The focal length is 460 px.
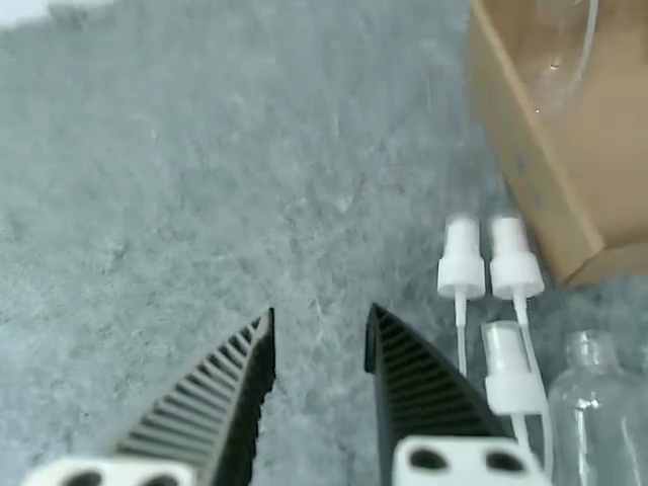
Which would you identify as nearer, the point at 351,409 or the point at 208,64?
the point at 351,409

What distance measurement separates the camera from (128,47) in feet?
0.99

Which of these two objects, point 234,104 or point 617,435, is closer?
point 617,435

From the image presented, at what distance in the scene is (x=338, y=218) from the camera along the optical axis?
0.788 ft

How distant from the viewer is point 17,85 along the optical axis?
0.31 metres

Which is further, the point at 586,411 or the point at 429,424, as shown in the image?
the point at 586,411

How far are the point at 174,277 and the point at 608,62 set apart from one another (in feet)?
0.86

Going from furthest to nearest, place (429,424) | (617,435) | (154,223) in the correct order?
(154,223)
(617,435)
(429,424)

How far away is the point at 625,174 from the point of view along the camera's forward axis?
0.759ft

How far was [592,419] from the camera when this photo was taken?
195mm

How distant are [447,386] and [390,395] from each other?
1.2 cm

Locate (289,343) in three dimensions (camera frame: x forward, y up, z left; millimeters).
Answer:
(226, -48, 17)

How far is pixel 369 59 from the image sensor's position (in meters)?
0.27

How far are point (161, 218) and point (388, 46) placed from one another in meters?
0.17

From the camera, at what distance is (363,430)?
0.689 feet

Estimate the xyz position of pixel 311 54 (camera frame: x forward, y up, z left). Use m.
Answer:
(0.276, 0.116, 0.007)

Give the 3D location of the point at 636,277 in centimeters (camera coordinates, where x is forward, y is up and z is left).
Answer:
(21.2, -1.4, -14.5)

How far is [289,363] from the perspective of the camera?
8.80 inches

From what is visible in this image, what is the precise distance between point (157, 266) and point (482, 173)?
7.07 inches

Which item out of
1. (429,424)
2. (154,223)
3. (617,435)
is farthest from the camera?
(154,223)

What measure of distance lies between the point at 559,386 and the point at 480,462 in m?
0.16

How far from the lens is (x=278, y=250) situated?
241mm

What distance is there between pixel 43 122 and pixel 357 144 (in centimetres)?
20.5
